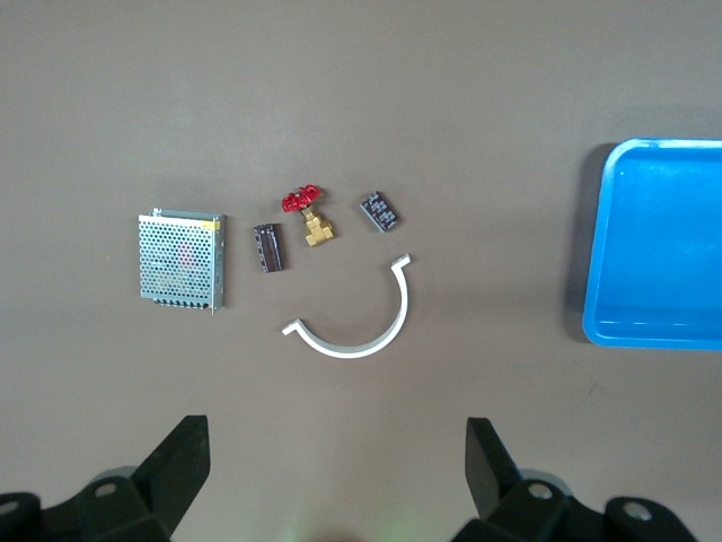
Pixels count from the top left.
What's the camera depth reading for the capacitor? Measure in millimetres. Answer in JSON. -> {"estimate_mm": 574}
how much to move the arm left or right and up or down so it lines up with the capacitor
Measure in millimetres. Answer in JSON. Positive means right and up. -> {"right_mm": -114, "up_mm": 63}
